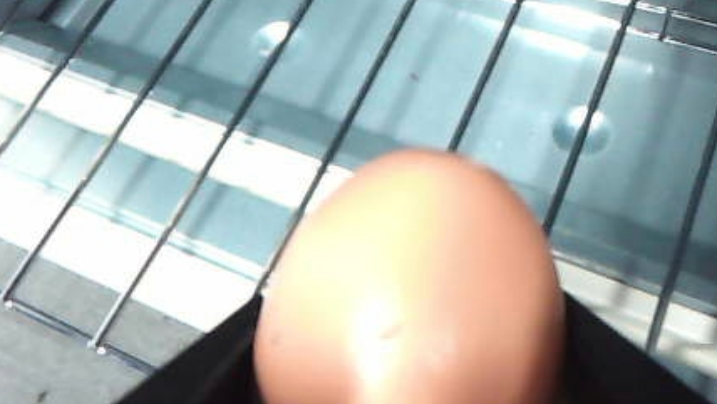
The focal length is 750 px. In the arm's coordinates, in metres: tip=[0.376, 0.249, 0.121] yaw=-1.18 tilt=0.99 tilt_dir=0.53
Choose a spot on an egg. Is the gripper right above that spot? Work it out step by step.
Egg: pixel (409, 347)
Where the gripper would land: (411, 316)
Error right in the picture ≈ 0.006 m
Error up in the picture ≈ -0.018 m
Picture right, in the arm's axes = (cos(yaw), sin(yaw)) = (cos(-1.18), sin(-1.18)) = (0.381, -0.925)
Picture up, in the arm's axes = (-sin(yaw), cos(yaw)) = (0.925, 0.381)
Move = error right · picture right + error up · picture up = 0.006 · (0.381, -0.925) + (-0.018) · (0.925, 0.381) = (-0.014, -0.012) m
Goal = tip + move = (0.376, 0.249) + (-0.014, -0.012) = (0.362, 0.237) m
Distance to move = √((-0.014)² + (-0.012)²) = 0.018 m
Lined up (within 0.02 m)? 0.018 < 0.02, so yes
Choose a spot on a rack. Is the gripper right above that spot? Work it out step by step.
Rack: pixel (409, 5)
Where the gripper would land: (411, 316)
Error right in the picture ≈ -0.009 m
Error up in the picture ≈ 0.116 m
Picture right, in the arm's axes = (cos(yaw), sin(yaw)) = (cos(-1.18), sin(-1.18)) = (0.381, -0.925)
Picture up, in the arm's axes = (-sin(yaw), cos(yaw)) = (0.925, 0.381)
Move = error right · picture right + error up · picture up = -0.009 · (0.381, -0.925) + 0.116 · (0.925, 0.381) = (0.104, 0.053) m
Goal = tip + move = (0.376, 0.249) + (0.104, 0.053) = (0.480, 0.302) m
Distance to move = √(0.104² + 0.053²) = 0.117 m
Lined up (within 0.02 m)? 0.117 ≥ 0.02, so no
